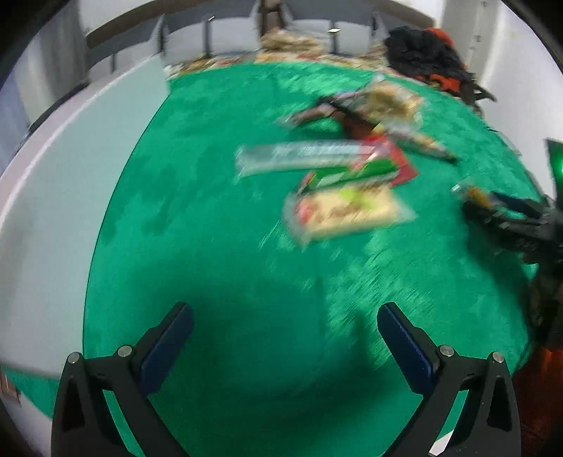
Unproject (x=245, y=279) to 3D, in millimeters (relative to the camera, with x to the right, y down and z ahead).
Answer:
(-25, 24, 135)

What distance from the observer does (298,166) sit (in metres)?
0.186

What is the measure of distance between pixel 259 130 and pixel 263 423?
269mm

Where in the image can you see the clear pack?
[303, 158]

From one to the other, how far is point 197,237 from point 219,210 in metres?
0.028

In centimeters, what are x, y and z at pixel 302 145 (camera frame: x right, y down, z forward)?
(1.7, -8.6, 18.1)

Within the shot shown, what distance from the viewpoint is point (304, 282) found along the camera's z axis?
0.442 ft

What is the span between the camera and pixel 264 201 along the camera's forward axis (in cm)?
16.9

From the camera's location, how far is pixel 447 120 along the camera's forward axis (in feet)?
1.026

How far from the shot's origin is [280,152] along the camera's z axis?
18.1 cm

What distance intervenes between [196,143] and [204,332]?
20.2 cm

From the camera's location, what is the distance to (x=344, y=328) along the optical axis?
12.0 centimetres

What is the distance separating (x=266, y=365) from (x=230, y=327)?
3.1cm

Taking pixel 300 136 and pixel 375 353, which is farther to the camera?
pixel 300 136

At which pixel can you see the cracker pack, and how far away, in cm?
(348, 214), 14.3 cm

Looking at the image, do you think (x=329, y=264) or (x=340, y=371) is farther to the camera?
(x=329, y=264)

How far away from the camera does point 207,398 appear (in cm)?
9.5

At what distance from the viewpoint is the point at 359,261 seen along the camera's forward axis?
0.469 feet

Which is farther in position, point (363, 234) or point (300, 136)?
point (300, 136)

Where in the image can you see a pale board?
(63, 197)
